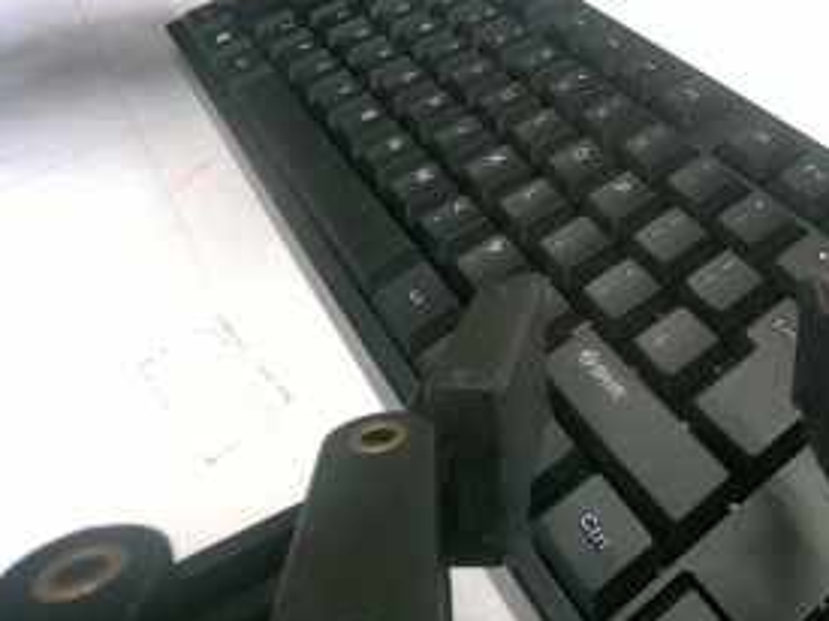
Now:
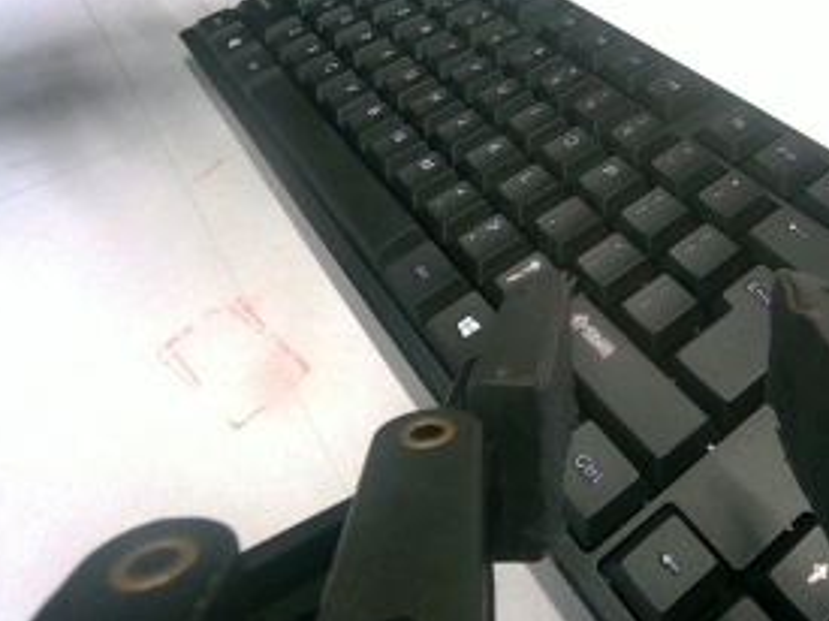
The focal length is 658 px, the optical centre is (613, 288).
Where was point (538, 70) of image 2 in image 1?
[545, 74]
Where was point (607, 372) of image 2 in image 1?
[617, 417]
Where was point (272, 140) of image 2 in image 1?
[259, 144]
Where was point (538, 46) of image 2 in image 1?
[545, 48]
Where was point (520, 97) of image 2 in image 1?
[525, 104]
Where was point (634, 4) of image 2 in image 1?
[648, 3]
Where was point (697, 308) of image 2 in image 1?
[718, 347]
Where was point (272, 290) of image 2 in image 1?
[255, 309]
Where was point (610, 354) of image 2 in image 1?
[621, 397]
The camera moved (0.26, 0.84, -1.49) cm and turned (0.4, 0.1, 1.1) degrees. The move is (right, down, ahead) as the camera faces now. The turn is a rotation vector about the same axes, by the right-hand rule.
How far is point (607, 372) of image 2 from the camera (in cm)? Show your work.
Match in image 1: (617, 417)
Lens distortion: small
Corrected for the turn = (617, 417) rotated by (-0.4, -0.1, -1.1) degrees = (618, 422)
Parallax in y = 422 - 372 = 50 px
Pixels from centre = 422 - 288 = 134 px
Depth = (focal length × move down - pixels from centre × move ahead) / parallax = (658 × 0.84 - 134 × (-1.49)) / 50 = (552.72 - (-199.66)) / 50 = 752.38 / 50 = 15.0 cm
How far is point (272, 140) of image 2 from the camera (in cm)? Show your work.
Match in image 1: (259, 144)
Lens distortion: small
Corrected for the turn = (259, 144) rotated by (-0.4, -0.1, -1.1) degrees = (255, 155)
Parallax in x = 255 - 272 = -17 px
Pixels from centre = 255 - 613 = -358 px
Depth = (focal length × move right - pixels from centre × move ahead) / parallax = (658 × 0.26 - (-358) × (-1.49)) / (-17) = (171.08 - 533.42) / (-17) = -362.34 / (-17) = 21.3 cm
